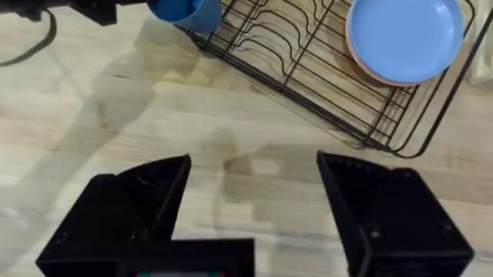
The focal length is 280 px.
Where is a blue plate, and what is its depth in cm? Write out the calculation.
Position in the image: (406, 31)
Opposite edges: (350, 41), (461, 41)
Span in the image = 461 - 350 = 111 px
Physical span ≈ 17.2 cm
Distance = focal length × physical span / span in the image = 280 × 17.2 / 111 = 43.4 cm
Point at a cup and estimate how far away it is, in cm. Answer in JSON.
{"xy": [196, 15], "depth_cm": 32.6}
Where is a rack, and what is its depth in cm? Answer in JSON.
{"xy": [278, 38], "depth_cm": 48.6}
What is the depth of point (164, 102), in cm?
46.9
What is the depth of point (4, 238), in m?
0.44
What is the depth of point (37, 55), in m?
0.47
